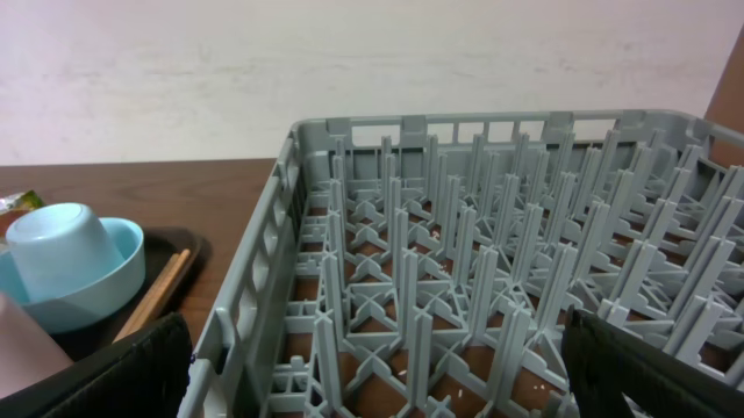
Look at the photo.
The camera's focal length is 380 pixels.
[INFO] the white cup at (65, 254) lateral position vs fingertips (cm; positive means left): 23.4
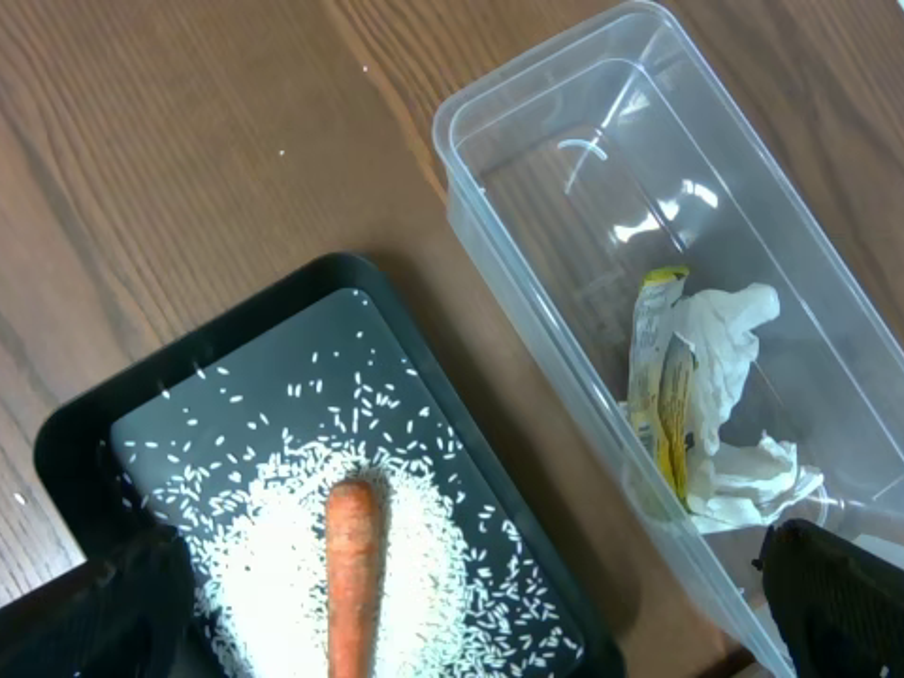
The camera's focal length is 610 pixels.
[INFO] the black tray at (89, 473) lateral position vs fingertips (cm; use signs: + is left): 20.0
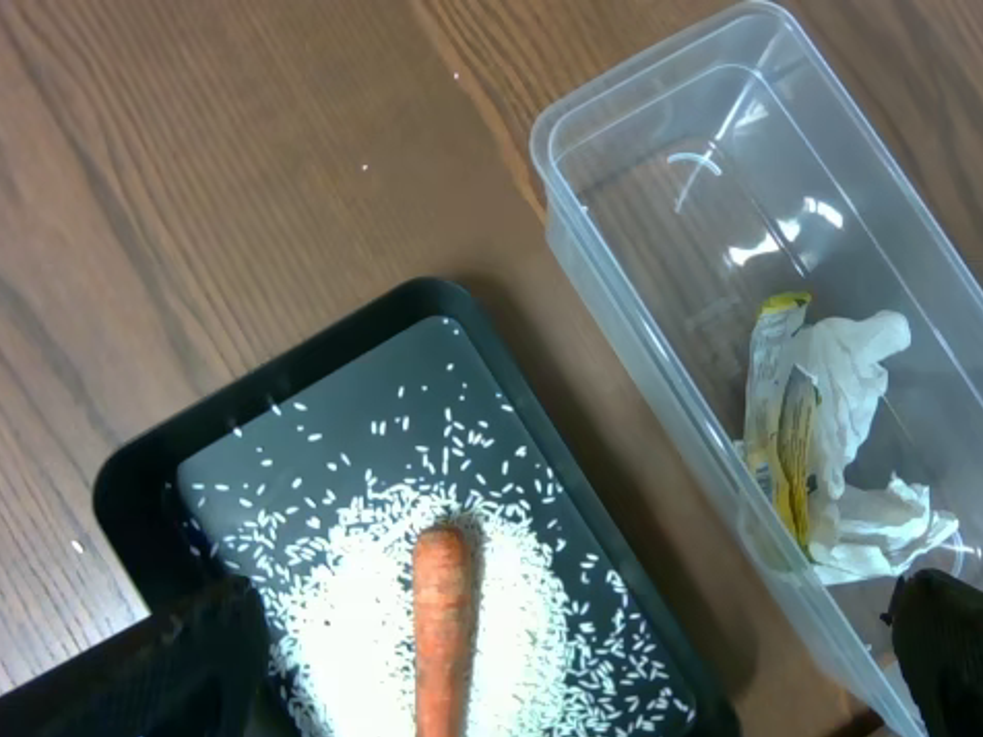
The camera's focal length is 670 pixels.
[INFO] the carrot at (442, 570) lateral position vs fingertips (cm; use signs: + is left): 6.0
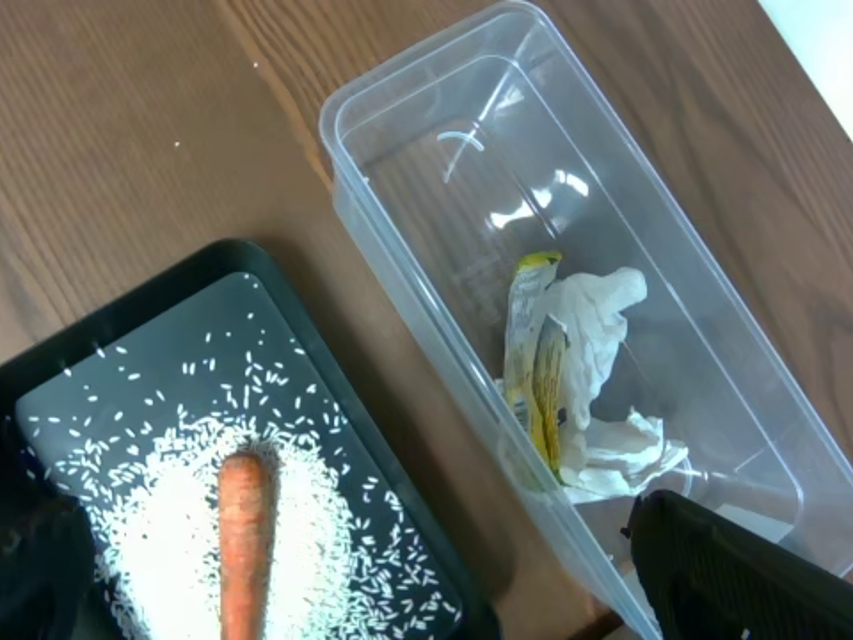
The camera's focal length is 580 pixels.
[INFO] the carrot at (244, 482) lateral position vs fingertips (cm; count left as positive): 6.0
